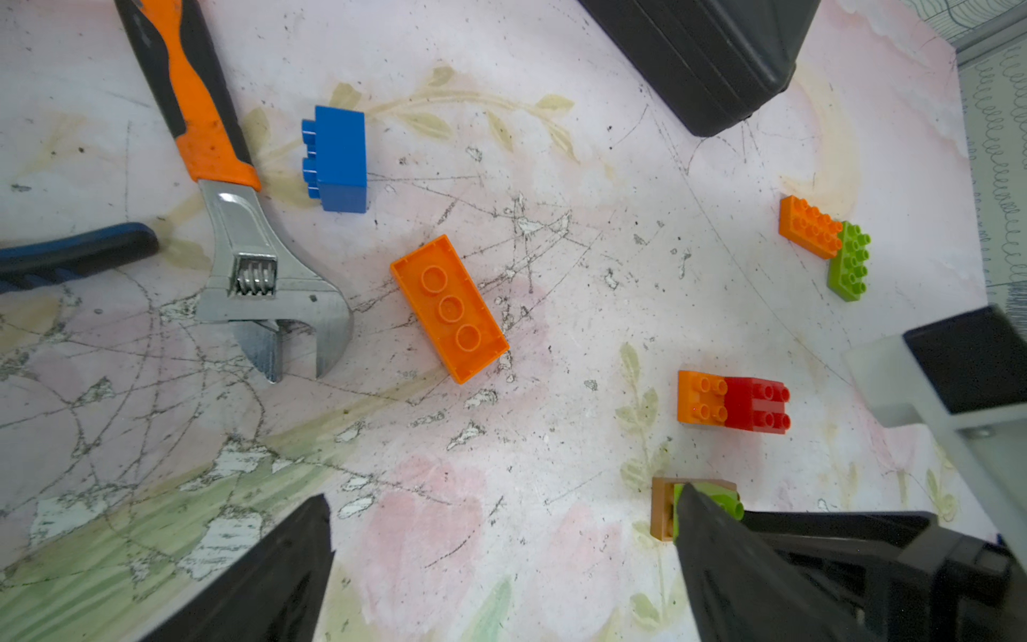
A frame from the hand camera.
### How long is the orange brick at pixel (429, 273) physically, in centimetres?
around 6.3 centimeters

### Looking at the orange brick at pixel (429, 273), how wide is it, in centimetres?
around 3.2 centimeters

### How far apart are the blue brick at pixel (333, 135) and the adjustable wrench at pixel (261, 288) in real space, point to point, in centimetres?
around 6.7 centimeters

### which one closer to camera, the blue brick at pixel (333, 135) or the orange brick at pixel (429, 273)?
the blue brick

